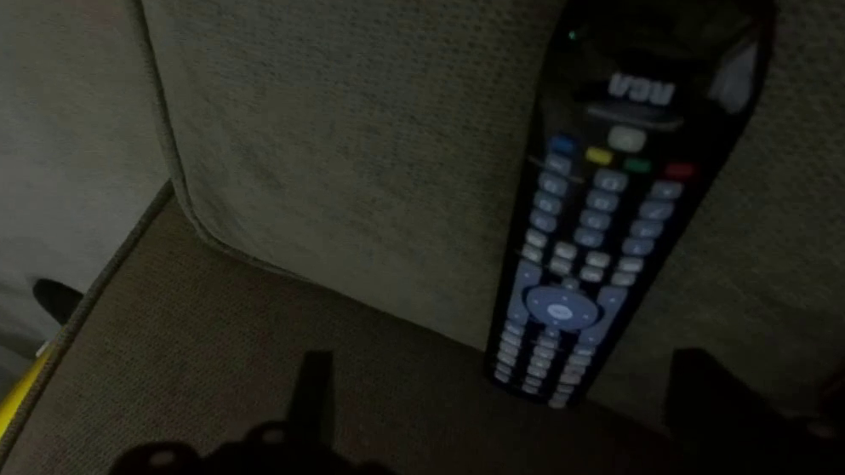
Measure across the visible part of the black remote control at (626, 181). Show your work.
Real size ≈ 4.6 cm
Endpoints: (528, 146), (696, 206)
Apparent size = sqrt((696 - 528)^2 + (206 - 146)^2) = 178 px
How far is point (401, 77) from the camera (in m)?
0.20
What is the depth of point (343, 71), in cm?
21.4
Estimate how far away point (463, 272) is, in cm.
28.3
